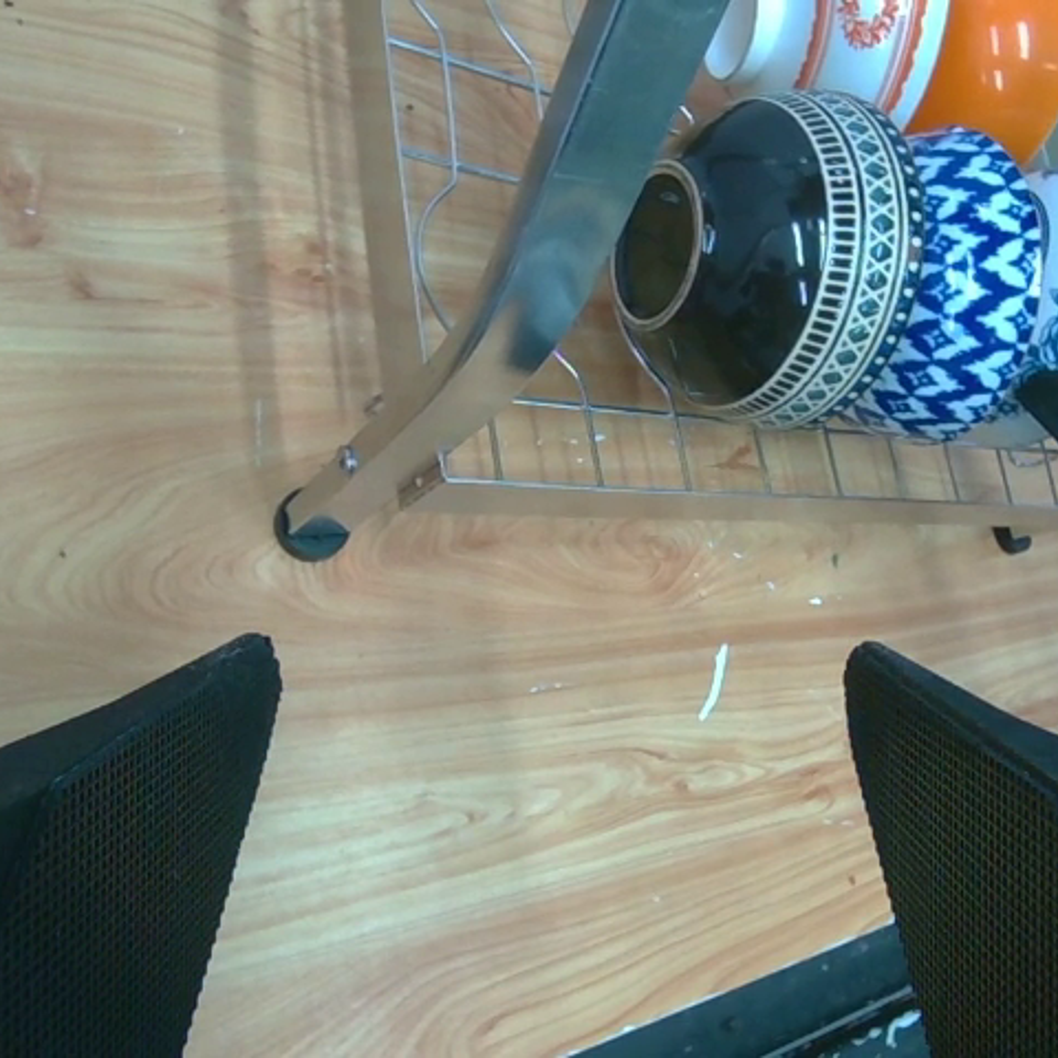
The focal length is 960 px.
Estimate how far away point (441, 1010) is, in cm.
28.7
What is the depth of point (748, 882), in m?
0.359
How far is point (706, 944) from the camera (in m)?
0.342
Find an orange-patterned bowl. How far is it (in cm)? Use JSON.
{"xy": [1008, 60], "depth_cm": 37.6}
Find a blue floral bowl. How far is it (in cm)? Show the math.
Pixel: (955, 364)
Opposite edges: (925, 437), (998, 149)
Size in the image = √((998 - 925)² + (437 - 149)²) = 297 px
Real size ≈ 9.9 cm
Depth = focal length · real size / size in the image = 960 · 9.9 / 297 = 32.0 cm
